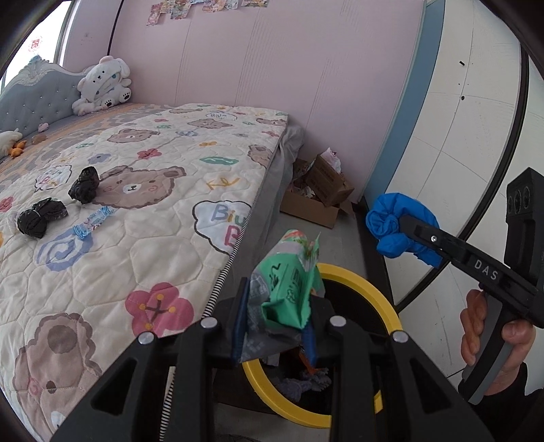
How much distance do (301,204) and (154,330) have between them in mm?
1322

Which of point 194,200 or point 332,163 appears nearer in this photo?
point 194,200

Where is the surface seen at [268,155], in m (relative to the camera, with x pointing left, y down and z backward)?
(0.013, -0.262, -0.688)

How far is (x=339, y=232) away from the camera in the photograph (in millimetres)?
1458

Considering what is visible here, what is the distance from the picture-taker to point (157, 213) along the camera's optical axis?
1.078 feet

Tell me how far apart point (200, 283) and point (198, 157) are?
1.384ft

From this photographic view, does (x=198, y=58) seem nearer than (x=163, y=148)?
No

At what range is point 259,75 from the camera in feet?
4.166

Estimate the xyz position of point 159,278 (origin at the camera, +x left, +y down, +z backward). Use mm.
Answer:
(147, 61, -240)

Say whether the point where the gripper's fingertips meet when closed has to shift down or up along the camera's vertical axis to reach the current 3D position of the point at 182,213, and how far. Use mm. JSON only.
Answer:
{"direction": "up", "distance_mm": 67}

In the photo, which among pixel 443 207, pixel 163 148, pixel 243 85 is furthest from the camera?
pixel 243 85

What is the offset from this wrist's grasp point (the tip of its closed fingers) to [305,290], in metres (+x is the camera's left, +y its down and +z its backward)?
(-0.017, -0.006, 0.031)

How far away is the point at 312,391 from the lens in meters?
0.358

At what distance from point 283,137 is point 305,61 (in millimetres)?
804

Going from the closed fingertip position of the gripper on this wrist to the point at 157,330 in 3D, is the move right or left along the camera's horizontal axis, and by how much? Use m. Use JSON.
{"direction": "left", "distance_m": 0.128}

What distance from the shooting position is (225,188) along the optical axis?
1.451 feet

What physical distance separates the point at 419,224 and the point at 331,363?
0.149 m

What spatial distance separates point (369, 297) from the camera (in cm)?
34.2

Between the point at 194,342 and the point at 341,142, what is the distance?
166.5cm

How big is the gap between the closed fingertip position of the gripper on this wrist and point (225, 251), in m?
0.195

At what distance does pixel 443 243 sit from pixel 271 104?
1.619 meters

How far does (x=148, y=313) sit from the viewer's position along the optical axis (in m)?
0.200

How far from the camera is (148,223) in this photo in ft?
0.988

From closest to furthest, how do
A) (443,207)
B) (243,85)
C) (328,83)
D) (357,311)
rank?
(357,311) < (443,207) < (328,83) < (243,85)

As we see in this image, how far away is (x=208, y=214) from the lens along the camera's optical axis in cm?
36.1

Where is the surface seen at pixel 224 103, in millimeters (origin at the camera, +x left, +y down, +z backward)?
(389, -1048, -1456)

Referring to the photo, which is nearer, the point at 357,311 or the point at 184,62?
the point at 357,311
